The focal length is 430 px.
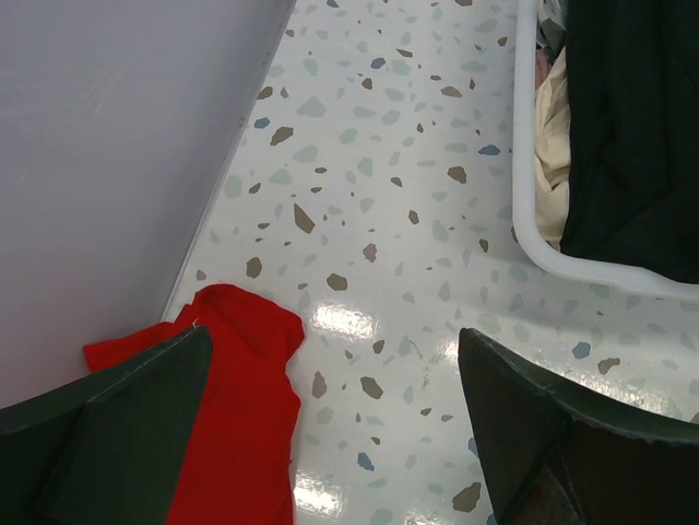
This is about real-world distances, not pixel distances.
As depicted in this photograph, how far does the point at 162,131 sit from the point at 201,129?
0.047 m

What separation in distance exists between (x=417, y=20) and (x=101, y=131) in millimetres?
327

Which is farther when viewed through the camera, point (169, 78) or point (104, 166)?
point (169, 78)

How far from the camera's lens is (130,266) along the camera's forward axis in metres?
0.353

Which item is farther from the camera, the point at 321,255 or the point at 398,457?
the point at 321,255

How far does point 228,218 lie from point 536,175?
26.4 cm

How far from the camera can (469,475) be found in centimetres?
32.0

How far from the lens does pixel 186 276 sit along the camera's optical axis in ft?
1.250

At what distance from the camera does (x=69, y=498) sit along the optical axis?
7.3 centimetres

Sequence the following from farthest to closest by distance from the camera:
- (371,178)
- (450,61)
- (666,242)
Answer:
(450,61) > (371,178) > (666,242)

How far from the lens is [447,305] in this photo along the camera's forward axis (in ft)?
1.171

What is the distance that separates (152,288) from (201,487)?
17.2cm

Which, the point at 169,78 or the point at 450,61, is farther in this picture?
the point at 450,61

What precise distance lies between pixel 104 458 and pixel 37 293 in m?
0.248

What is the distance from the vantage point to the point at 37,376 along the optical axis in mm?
291

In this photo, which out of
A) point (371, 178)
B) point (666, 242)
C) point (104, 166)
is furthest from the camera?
point (371, 178)

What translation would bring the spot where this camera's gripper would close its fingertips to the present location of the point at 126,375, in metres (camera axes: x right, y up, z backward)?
(-0.044, -0.001, 0.052)

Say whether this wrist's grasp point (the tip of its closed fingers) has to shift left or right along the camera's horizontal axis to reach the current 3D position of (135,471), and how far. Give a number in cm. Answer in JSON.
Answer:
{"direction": "left", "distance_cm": 4.2}

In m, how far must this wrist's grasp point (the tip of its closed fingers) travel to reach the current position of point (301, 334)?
0.209

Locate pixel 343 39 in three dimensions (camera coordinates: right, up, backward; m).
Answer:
(-0.014, 0.235, -0.440)

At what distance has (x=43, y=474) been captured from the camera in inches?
2.63

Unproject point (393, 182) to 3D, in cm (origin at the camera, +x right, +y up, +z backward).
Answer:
(3.4, 7.7, -39.1)

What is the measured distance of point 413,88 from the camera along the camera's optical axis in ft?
1.371

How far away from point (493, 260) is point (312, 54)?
0.279 meters

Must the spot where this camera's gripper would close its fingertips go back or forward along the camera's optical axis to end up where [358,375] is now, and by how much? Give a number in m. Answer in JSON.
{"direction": "forward", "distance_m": 0.198}

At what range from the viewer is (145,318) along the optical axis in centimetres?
37.6

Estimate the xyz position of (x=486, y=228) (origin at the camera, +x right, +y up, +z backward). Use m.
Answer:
(0.114, 0.033, -0.373)
